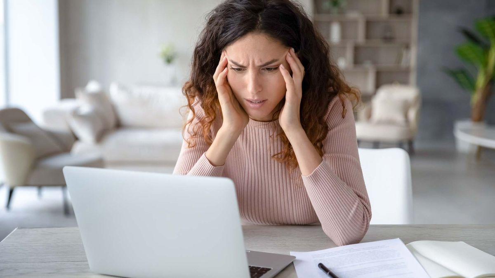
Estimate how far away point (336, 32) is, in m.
7.57
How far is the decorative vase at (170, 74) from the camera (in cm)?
708.6
